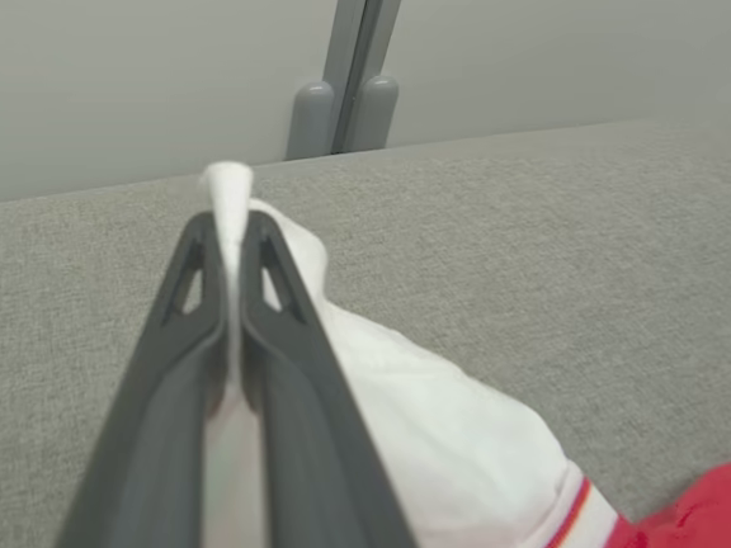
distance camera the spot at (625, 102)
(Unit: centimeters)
72.3
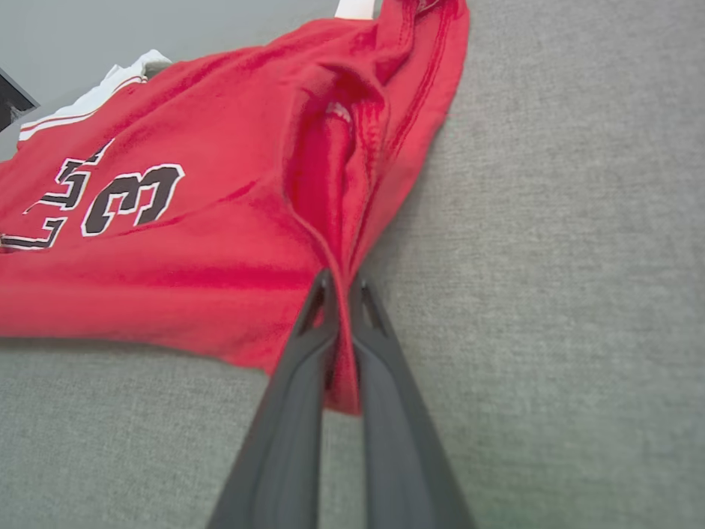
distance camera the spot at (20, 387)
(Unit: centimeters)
17.2
